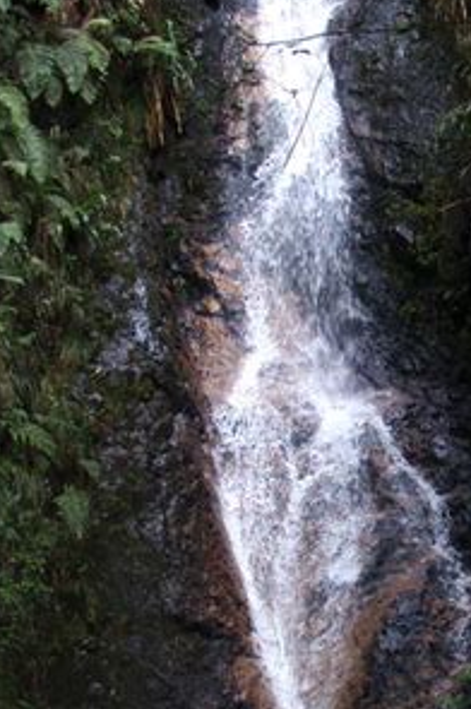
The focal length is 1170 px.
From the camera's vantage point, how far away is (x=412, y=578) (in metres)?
7.22

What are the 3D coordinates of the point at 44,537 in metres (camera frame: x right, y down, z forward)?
(-0.99, 0.95, 6.09)

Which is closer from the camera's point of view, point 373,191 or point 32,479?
point 32,479

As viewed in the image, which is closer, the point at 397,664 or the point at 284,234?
the point at 397,664

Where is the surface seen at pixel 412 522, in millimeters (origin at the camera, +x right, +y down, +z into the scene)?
(1174, 1117, 7632)

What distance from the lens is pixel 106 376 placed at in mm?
7882

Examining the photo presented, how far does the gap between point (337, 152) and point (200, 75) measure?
1.42 metres

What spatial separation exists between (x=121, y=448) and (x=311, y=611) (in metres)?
1.61

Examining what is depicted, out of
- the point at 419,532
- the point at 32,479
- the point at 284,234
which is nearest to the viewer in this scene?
the point at 32,479

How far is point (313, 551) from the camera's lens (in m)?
7.58

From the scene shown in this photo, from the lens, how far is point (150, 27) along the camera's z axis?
9.48m

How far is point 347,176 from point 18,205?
345cm

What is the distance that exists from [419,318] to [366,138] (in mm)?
1886

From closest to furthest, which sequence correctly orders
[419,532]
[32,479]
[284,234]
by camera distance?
[32,479]
[419,532]
[284,234]

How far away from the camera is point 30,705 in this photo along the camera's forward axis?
5269 millimetres

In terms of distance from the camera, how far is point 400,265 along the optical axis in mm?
9274

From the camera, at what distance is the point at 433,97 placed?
1017cm

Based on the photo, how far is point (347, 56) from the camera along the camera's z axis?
1059cm

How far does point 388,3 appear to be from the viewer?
10893 millimetres

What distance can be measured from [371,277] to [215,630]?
11.2ft

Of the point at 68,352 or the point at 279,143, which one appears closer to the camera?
the point at 68,352

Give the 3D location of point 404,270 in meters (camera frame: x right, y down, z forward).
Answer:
(1.35, -0.67, 9.25)

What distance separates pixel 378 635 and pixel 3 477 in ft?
8.77
